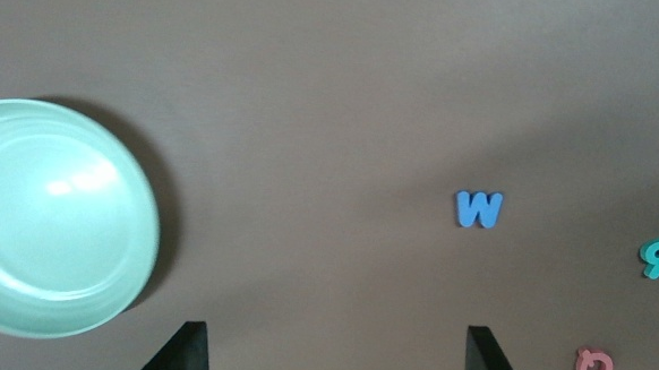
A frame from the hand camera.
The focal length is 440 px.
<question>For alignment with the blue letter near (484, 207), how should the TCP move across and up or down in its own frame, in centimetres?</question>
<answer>It's 11.3 centimetres right and 2.0 centimetres up in the gripper's frame.</answer>
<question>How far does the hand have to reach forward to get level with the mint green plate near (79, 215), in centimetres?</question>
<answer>20.9 centimetres ahead.</answer>
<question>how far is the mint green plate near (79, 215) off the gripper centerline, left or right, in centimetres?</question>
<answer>About 23.4 centimetres left, I think.</answer>
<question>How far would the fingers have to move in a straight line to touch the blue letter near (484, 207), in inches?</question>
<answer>Close to 9.8 inches.</answer>
